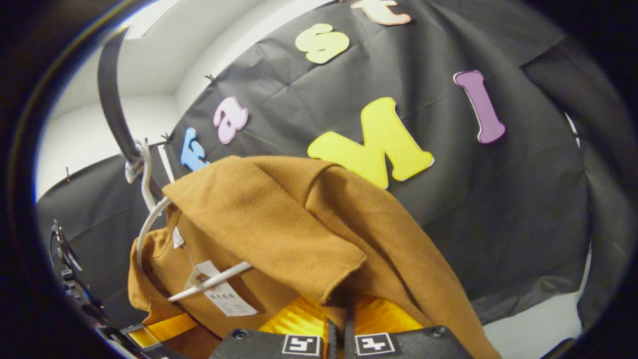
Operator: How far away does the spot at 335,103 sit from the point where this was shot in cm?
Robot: Approximately 68.3 cm.
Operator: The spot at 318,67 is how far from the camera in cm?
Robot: Its depth is about 70.4 cm.
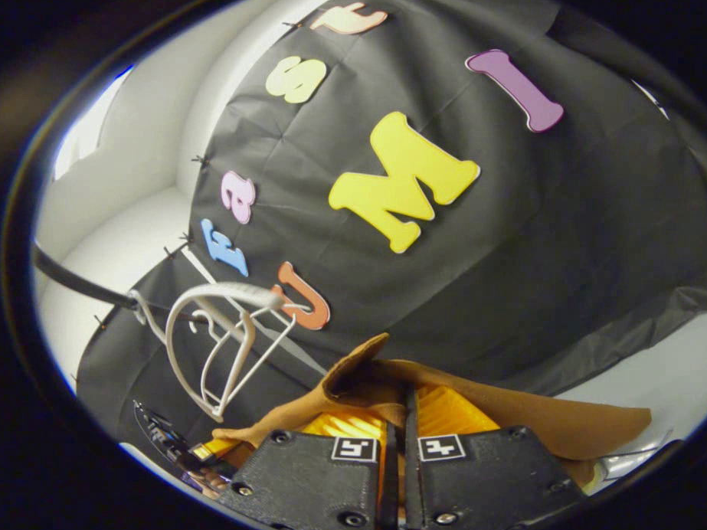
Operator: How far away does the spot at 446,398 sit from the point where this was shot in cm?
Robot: Approximately 9.3 cm.
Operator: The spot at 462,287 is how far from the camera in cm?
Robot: Its depth is about 63.1 cm.
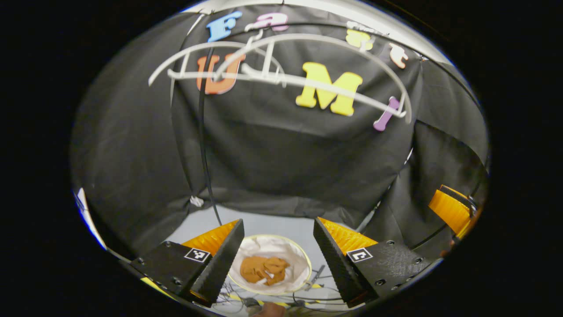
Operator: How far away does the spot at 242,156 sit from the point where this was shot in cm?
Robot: Approximately 92.1 cm.
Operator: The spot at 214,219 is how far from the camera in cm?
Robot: Its depth is about 112.5 cm.
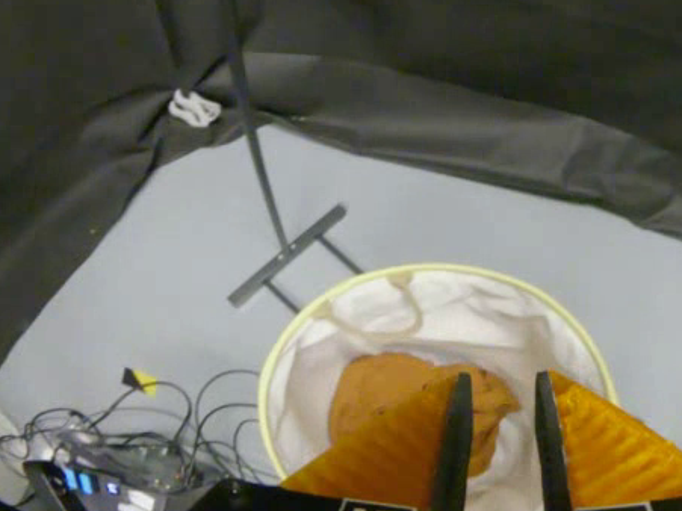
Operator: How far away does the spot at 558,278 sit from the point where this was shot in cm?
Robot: Approximately 102.8 cm.
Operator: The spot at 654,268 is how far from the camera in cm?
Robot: Its depth is about 99.2 cm.
